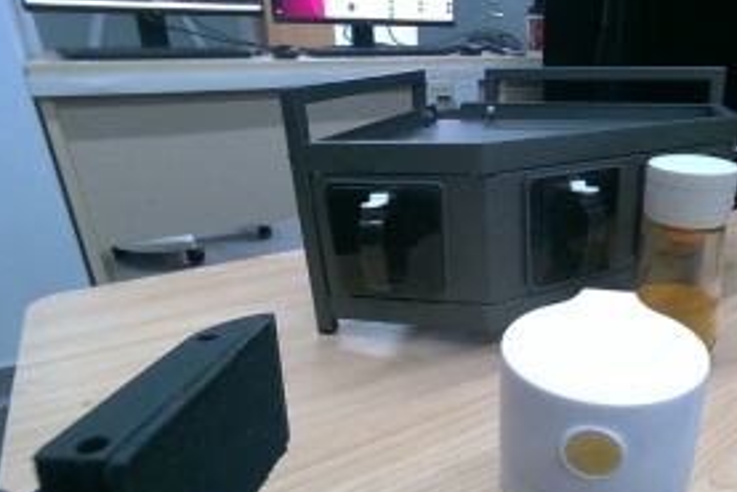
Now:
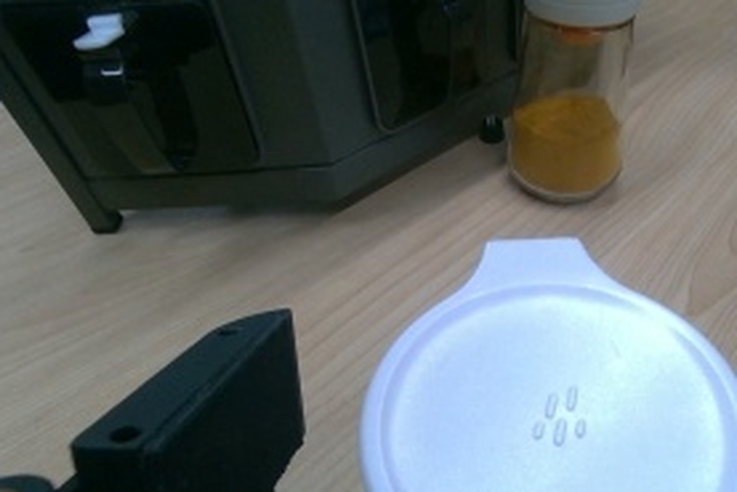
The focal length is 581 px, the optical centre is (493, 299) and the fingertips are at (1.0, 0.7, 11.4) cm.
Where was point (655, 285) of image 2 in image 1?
[731, 429]
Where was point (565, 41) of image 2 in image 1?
[671, 238]
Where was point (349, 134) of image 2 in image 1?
[507, 285]
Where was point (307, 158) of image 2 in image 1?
[474, 297]
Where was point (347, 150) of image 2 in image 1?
[503, 296]
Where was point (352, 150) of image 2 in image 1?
[507, 297]
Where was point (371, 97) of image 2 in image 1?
[527, 262]
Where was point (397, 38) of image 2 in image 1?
[551, 228]
